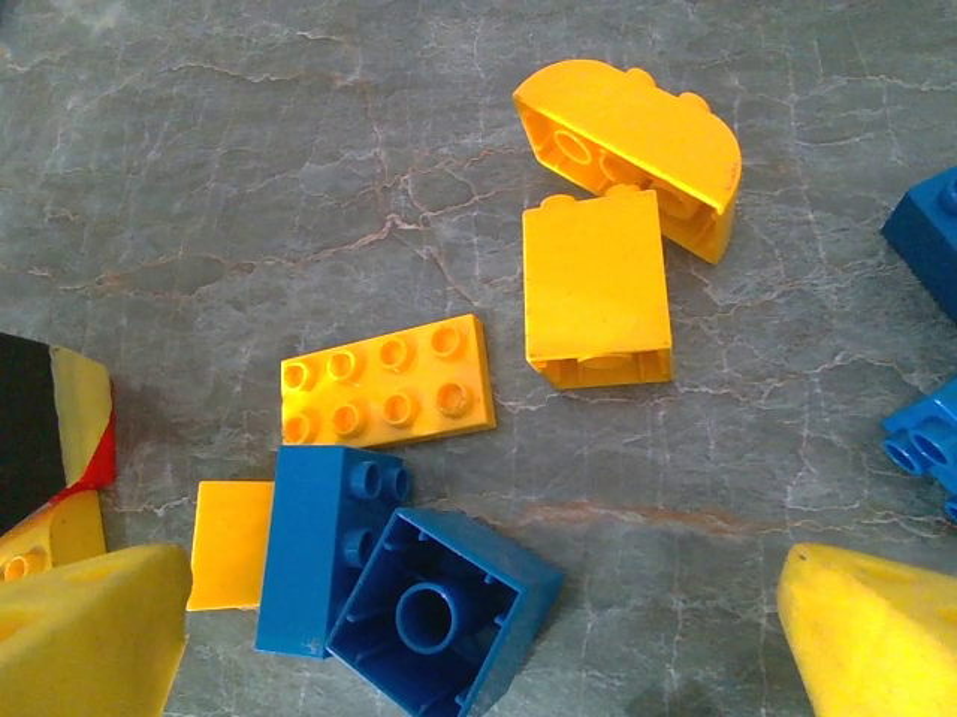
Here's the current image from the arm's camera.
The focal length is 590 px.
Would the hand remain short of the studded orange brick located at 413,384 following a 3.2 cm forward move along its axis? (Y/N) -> Y.
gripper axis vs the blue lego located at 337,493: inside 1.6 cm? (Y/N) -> N.
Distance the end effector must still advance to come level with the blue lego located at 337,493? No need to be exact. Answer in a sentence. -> The along-axis distance from the fingertips to the blue lego located at 337,493 works out to 4 cm.
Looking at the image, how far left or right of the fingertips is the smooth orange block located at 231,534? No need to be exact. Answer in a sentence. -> Centering the tool tip on the smooth orange block located at 231,534 calls for a sideways translation of 7 cm left.
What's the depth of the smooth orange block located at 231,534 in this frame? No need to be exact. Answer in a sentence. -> Relative to the camera, the smooth orange block located at 231,534 sits at a depth of 15 cm.
